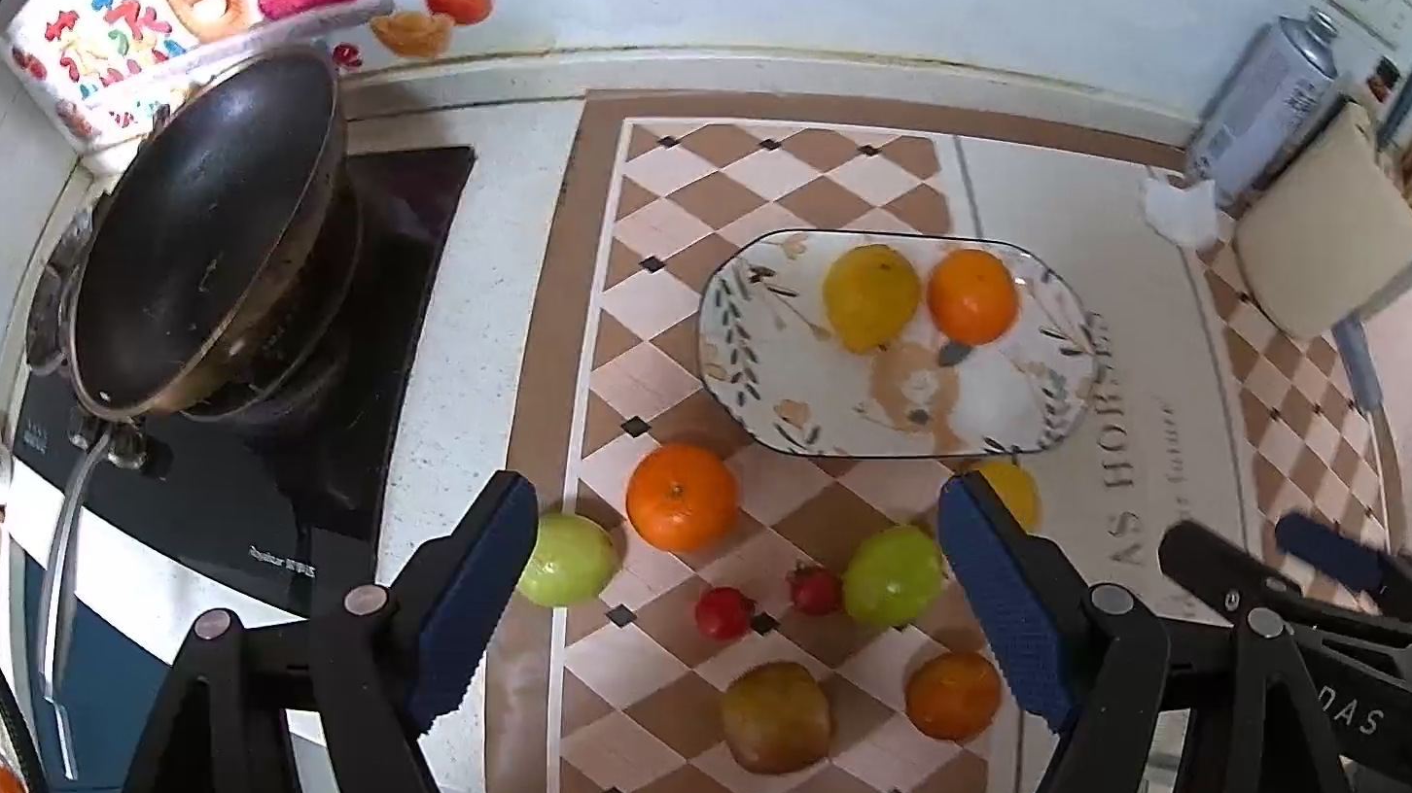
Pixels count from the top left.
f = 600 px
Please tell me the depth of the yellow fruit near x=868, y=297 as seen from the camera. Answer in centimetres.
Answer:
Its depth is about 35.0 centimetres.
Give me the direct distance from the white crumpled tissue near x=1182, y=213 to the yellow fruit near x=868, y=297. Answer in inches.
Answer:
About 14.6 inches, straight-line.
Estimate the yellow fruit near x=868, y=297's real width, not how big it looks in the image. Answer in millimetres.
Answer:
About 65 millimetres.
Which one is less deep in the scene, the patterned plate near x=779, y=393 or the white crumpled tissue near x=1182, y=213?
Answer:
That would be the patterned plate.
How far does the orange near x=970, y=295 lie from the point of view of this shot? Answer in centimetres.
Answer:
35.6 centimetres.
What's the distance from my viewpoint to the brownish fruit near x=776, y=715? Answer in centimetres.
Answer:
Depth: 24.6 centimetres.
